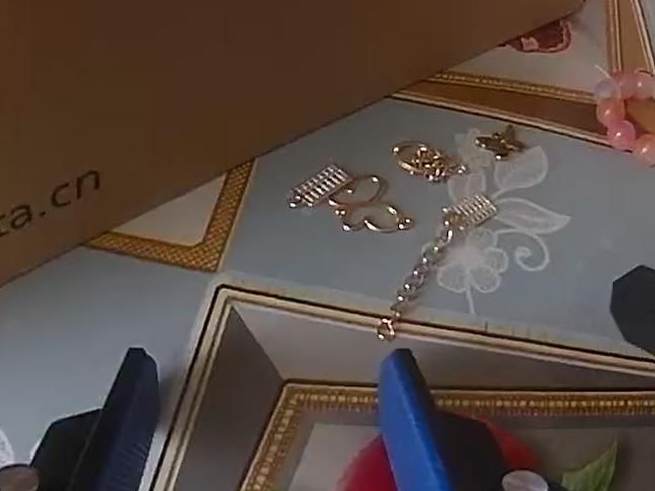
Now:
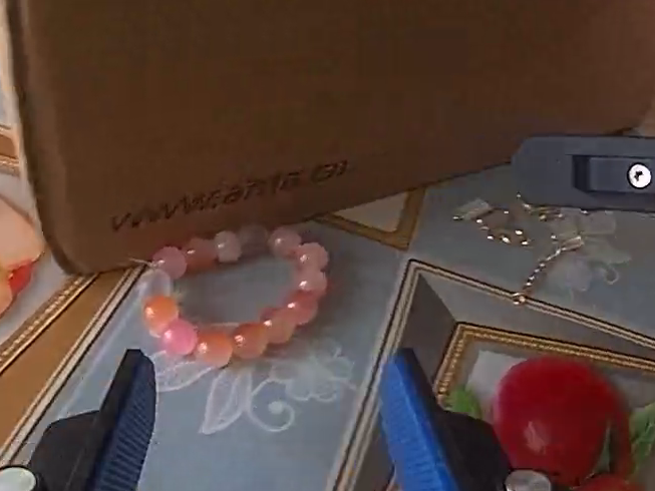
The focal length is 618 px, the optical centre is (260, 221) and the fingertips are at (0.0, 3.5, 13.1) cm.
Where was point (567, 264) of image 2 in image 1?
[466, 251]
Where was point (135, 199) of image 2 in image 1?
out of view
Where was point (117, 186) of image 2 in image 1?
out of view
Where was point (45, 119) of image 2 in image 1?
out of view
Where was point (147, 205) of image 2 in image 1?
out of view
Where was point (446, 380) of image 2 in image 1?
[259, 481]
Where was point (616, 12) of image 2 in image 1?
out of view
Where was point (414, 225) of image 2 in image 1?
[230, 229]
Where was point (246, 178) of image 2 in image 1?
out of view
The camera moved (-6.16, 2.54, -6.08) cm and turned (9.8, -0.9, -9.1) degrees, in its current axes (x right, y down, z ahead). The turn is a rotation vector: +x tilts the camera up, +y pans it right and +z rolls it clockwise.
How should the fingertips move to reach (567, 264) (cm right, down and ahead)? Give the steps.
Same point in image 1: (466, 251)
Lens distortion: large, but it has little effect on this depth
Corrected for the turn = (466, 251) rotated by (-9.8, 0.9, 9.1) degrees = (467, 393)
Disparity in y = 393 - 264 = 129 px
Pixels from centre = 393 - 221 = 172 px
Depth = (focal length * move down - pixels from centre * move ahead) / disparity = (618 * 2.54 - 172 * (-6.08)) / 129 = (1569.72 - (-1045.76)) / 129 = 2615.48 / 129 = 20.3 cm
Right of the camera ≈ 11.0 cm
Down from the camera ≈ 1.6 cm
From the fingertips = (right, down, depth) - fingertips = (11.0, 1.6, 20.3) - (0.0, 3.5, 13.1) = (11.0, -1.9, 7.2) cm
Would closing now pinch that exact spot? no
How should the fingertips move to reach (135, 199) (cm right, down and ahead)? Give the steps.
Same point in image 1: out of view, so can't triangulate
Depth ≈ 16.6 cm
Right of the camera = (x - centre x) * depth / focal length = (135 - 260) * 16.6 / 618 = -3.4 cm
Down from the camera = (y - centre y) * depth / focal length = (199 - 221) * 16.6 / 618 = -0.6 cm
From the fingertips = (right, down, depth) - fingertips = (-3.4, -0.6, 16.6) - (0.0, 3.5, 13.1) = (-3.4, -4.1, 3.5) cm
Would closing now pinch that exact spot? no
